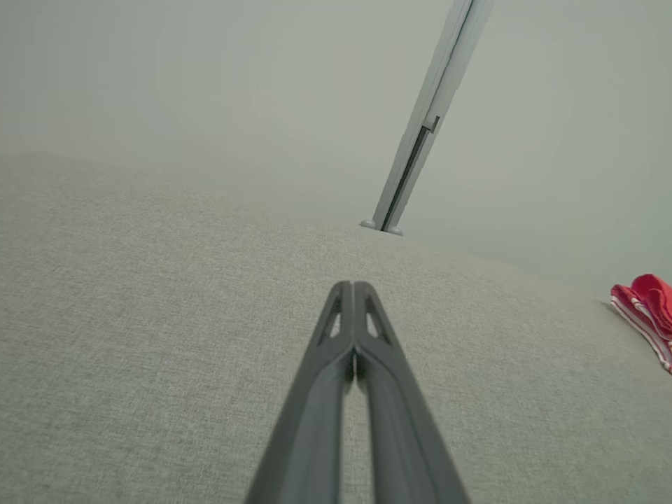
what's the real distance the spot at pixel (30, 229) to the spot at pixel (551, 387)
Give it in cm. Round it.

45 centimeters.

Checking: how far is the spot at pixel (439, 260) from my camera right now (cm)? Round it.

44 centimeters.

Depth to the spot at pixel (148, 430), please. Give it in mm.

177 millimeters.

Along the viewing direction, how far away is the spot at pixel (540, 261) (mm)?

865 millimeters.

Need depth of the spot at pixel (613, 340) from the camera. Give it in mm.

386 millimeters.

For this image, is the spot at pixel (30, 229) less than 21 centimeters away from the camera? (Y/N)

N.

